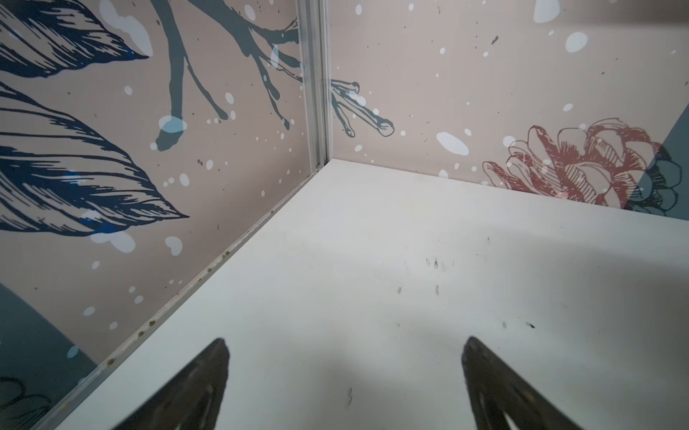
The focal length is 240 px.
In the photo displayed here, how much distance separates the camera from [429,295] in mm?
254

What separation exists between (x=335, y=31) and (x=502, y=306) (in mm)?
478

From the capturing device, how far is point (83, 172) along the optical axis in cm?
21.0

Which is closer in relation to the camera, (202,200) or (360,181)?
(202,200)

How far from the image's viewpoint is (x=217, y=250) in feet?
1.19

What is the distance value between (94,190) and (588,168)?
65.6 cm

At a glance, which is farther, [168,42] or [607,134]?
[607,134]

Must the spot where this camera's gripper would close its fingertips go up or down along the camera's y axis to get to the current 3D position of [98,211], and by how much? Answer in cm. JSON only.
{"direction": "up", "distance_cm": 4.9}

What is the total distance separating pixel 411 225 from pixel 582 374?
206 millimetres

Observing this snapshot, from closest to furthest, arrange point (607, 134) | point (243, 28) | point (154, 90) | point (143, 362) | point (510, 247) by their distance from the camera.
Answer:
point (143, 362) → point (154, 90) → point (510, 247) → point (243, 28) → point (607, 134)

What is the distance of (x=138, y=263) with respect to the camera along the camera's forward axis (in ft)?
0.87

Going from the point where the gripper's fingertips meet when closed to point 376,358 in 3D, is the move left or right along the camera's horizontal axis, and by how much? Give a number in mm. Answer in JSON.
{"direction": "right", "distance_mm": 30}

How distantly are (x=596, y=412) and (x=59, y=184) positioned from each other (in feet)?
1.46

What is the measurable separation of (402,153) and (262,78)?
293mm

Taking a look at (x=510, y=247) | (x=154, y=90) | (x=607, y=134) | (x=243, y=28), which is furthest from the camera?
(x=607, y=134)

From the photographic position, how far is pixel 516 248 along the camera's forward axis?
0.31 meters

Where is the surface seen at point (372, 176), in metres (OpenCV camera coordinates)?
(0.056, -0.060, 0.462)

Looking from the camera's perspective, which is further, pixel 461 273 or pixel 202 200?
pixel 202 200

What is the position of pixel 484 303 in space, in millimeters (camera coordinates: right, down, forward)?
(144, 89, 245)

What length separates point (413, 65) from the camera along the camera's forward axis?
0.43 m

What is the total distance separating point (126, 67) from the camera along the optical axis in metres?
0.22

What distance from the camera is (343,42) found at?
448mm

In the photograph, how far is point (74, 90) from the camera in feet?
0.64

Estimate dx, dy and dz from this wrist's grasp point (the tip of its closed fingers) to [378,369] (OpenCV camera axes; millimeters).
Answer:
(30, 72, 104)

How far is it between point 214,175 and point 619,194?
2.078ft

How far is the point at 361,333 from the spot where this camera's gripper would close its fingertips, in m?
0.14

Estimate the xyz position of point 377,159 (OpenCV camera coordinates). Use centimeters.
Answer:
(7.6, -10.2, 53.2)
